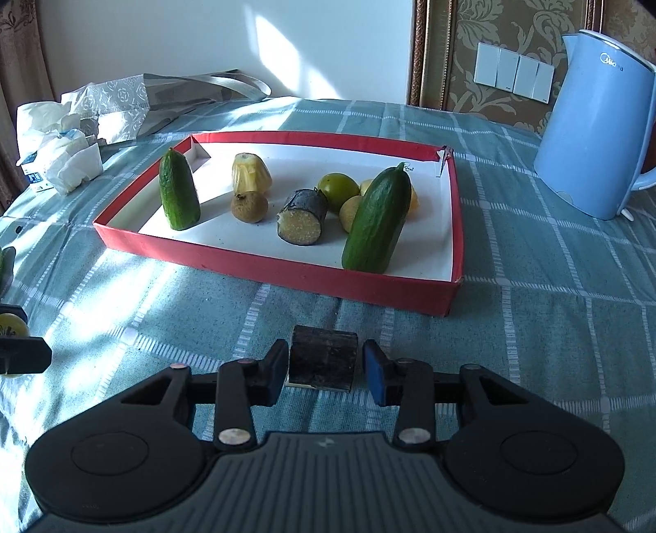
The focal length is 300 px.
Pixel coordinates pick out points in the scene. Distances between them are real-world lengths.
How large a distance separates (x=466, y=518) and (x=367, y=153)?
327 mm

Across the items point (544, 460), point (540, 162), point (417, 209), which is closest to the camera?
point (544, 460)

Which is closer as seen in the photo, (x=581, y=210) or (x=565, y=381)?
(x=565, y=381)

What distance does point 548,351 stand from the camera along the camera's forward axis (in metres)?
0.17

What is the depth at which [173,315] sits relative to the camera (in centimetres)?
20.3

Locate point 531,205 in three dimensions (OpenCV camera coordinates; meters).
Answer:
(0.232, -0.076, 0.282)

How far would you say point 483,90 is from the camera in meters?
0.48

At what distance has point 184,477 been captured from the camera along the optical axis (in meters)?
0.04

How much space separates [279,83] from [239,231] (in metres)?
0.58

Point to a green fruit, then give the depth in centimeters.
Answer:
(338, 190), 24.5 centimeters

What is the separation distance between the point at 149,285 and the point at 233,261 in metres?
0.08

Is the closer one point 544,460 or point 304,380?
point 544,460

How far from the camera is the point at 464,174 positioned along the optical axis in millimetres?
316

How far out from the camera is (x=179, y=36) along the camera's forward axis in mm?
560

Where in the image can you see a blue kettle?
(599, 127)

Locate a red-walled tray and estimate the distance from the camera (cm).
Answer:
[287,275], 20.2 cm

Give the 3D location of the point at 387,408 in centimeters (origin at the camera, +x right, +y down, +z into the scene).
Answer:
(3.6, 7.6, 15.9)

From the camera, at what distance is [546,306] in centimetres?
19.5

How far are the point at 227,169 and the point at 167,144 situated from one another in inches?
6.83

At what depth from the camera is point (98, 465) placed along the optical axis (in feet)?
0.12
